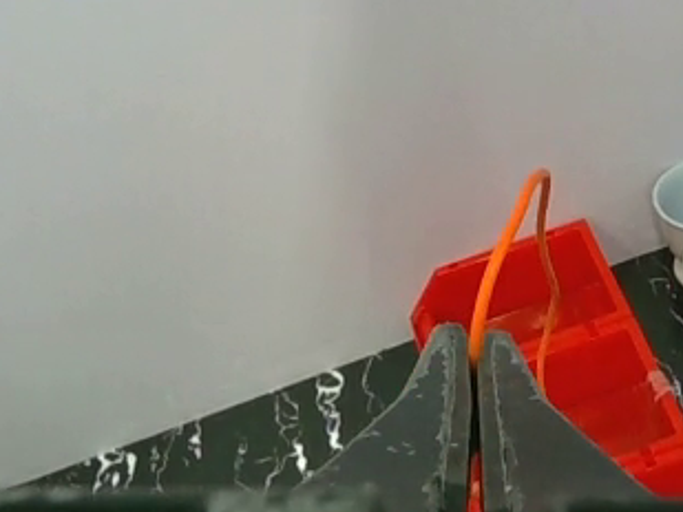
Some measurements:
camera range to the point at column 633, row 274: 78.2 centimeters.
closer one (the point at column 261, row 354, the point at column 180, row 89): The point at column 180, row 89.
which nearer the point at column 104, row 407 vs the point at column 286, row 47: The point at column 286, row 47.
the point at column 670, row 451 depth value: 56.3 centimeters.
true distance the point at column 670, row 451 to the point at column 633, row 274: 25.2 centimeters.
the point at column 286, row 356 depth: 81.6 centimeters.
